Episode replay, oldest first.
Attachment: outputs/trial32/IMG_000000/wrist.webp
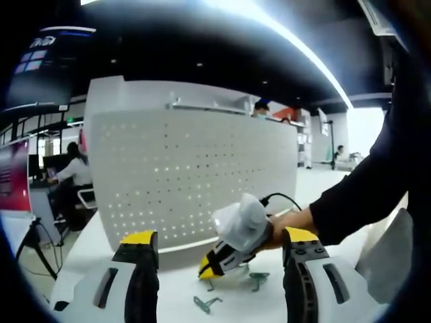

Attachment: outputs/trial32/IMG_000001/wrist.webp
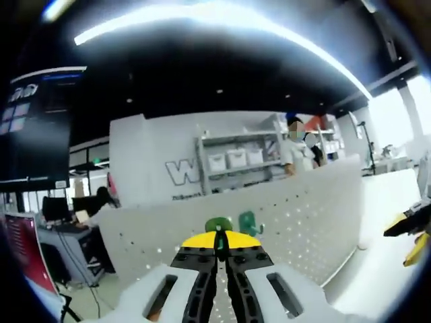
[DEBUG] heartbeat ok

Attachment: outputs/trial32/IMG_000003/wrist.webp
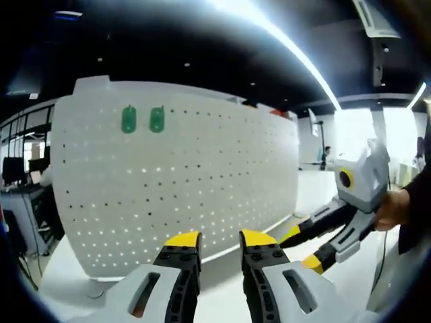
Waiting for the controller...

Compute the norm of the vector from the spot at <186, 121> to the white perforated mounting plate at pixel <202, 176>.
10.8 cm
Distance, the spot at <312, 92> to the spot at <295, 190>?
421.3 cm
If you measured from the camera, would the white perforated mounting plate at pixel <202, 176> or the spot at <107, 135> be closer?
The spot at <107, 135>
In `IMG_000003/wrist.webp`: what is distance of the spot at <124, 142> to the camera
19.3 cm
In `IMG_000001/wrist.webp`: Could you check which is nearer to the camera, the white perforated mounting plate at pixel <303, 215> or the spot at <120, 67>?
The white perforated mounting plate at pixel <303, 215>
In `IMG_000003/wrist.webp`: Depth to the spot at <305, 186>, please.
90.5 cm
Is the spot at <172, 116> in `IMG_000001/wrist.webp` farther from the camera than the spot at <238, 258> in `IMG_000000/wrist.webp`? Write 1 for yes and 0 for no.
1
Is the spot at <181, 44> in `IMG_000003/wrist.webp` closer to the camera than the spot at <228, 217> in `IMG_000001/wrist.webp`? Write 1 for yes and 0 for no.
0
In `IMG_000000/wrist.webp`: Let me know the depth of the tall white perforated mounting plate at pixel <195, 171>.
35.3 cm
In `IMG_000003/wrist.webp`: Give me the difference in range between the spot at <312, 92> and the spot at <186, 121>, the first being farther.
286.5 cm
